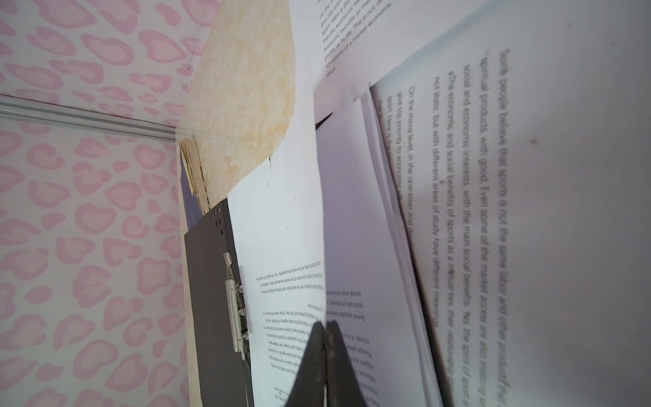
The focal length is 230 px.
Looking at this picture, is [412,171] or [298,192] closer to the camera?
[412,171]

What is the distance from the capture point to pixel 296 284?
0.611 ft

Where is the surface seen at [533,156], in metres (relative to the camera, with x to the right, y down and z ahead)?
(0.076, -0.016, 0.082)

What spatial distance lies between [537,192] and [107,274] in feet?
2.54

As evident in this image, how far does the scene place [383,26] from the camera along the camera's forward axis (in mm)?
126

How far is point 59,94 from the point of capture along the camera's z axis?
1.645 ft

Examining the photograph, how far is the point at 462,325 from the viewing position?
99 millimetres

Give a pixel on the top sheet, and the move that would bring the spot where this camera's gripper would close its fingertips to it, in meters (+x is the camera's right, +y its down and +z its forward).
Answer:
[281,247], offset (-0.036, -0.015, 0.108)

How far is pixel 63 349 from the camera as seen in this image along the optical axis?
48.1 centimetres

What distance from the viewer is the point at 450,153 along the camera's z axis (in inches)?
4.02

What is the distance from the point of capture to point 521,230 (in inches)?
3.33

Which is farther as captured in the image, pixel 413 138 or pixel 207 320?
pixel 207 320

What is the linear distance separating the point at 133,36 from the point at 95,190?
1.216 feet

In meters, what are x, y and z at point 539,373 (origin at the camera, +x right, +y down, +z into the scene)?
(0.078, 0.057, 0.082)

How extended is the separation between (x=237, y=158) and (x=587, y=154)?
299mm

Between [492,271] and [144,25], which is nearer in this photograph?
[492,271]

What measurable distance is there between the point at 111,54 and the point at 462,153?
0.62 meters

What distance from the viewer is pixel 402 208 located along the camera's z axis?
0.395 ft
